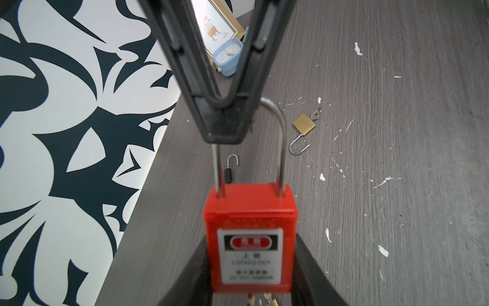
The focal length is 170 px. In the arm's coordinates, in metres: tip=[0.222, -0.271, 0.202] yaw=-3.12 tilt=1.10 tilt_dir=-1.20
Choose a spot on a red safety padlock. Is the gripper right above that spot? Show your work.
Red safety padlock: pixel (250, 213)
Where the gripper would land: (249, 245)
Offset right in the picture: about 0.019 m
Offset up in the picture: about 0.010 m
Picture right, in the arm's axes = (cos(yaw), sin(yaw)) = (cos(-3.12), sin(-3.12)) = (-1.000, -0.022)
Picture up, in the arm's axes = (-sin(yaw), cos(yaw)) = (0.022, -1.000)
Move = offset right * picture right + offset up * picture up = 0.019 * (-1.000, -0.022) + 0.010 * (0.022, -1.000) = (-0.019, -0.010) m
New position = tip + move = (0.222, -0.271) + (-0.019, -0.010) = (0.203, -0.281) m
Distance to move = sqrt((-0.019)^2 + (-0.010)^2) = 0.021 m
Lined up (within 0.02 m)? 0.021 >= 0.02, so no
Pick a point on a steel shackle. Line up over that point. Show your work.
Steel shackle: pixel (279, 189)
Where the gripper would land: (249, 245)
Offset right in the picture: about 0.029 m
Offset up in the picture: about 0.019 m
Picture right, in the arm's axes = (cos(yaw), sin(yaw)) = (cos(-3.12), sin(-3.12)) = (-1.000, -0.022)
Picture up, in the arm's axes = (-sin(yaw), cos(yaw)) = (0.022, -1.000)
Move = offset right * picture right + offset up * picture up = 0.029 * (-1.000, -0.022) + 0.019 * (0.022, -1.000) = (-0.029, -0.020) m
New position = tip + move = (0.222, -0.271) + (-0.029, -0.020) = (0.193, -0.291) m
Distance to move = sqrt((-0.029)^2 + (-0.020)^2) = 0.035 m
Lined up before moving (within 0.02 m)? 0.035 >= 0.02, so no
